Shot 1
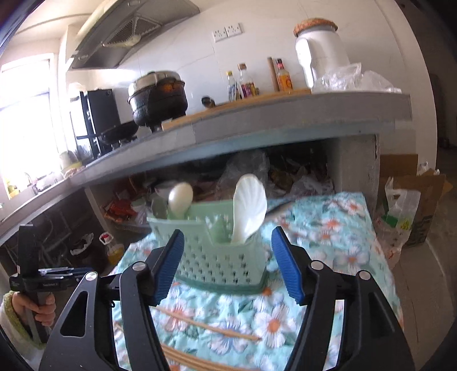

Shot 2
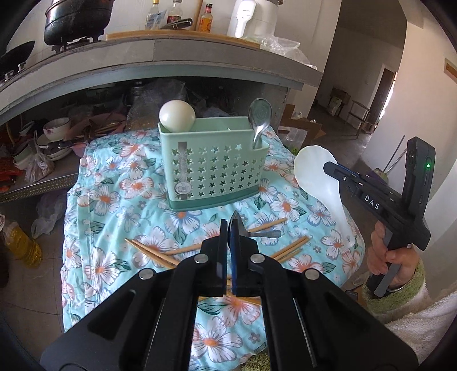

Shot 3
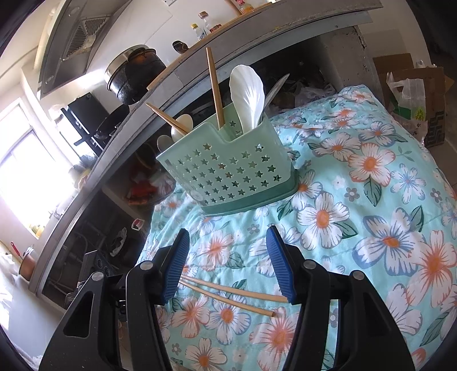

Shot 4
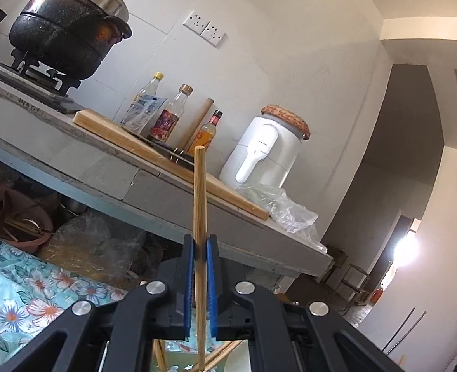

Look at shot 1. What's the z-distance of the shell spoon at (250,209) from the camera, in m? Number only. 0.225
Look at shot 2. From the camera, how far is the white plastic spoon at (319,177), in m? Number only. 0.227
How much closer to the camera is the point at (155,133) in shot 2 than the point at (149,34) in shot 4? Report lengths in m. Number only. 0.261
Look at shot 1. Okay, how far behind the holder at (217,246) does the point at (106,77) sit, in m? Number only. 0.859
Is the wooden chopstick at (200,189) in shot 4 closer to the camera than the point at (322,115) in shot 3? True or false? True.
